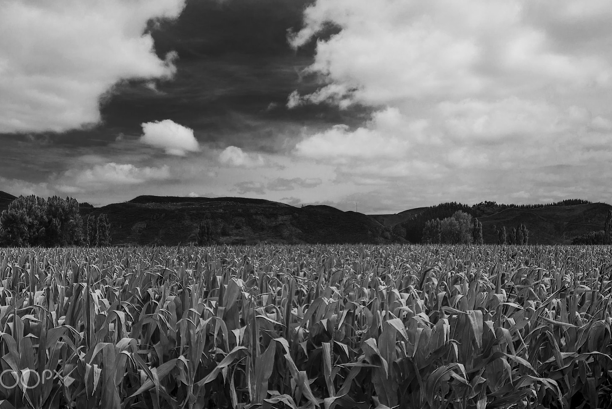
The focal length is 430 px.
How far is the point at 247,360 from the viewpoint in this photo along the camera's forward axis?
2631 mm

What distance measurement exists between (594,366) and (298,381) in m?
2.48

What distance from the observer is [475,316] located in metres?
3.08

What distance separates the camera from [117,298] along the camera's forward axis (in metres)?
4.22

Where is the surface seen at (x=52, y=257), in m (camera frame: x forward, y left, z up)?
(13.73, 8.21, -1.73)

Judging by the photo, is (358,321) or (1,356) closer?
(1,356)

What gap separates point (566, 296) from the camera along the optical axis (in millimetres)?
5267

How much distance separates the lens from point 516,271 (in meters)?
7.66

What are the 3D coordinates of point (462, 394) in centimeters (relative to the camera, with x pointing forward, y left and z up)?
(287, -103, -127)

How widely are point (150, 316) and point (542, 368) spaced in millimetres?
3017

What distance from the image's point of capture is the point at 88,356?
2.68m

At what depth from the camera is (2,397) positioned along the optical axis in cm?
264

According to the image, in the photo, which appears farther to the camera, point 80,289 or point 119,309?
point 80,289

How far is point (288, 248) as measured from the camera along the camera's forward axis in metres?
20.6

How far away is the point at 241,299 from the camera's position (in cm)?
423

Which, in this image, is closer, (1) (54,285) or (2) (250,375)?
(2) (250,375)

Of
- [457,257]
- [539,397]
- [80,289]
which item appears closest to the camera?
[539,397]

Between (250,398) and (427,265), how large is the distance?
7807 millimetres

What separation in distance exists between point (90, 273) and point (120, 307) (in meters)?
3.53

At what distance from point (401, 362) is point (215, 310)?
173cm

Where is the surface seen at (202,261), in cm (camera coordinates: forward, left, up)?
(1074, 260, -145)

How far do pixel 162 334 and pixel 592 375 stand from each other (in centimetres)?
337

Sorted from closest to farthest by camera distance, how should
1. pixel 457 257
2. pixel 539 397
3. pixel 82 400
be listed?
pixel 82 400 → pixel 539 397 → pixel 457 257
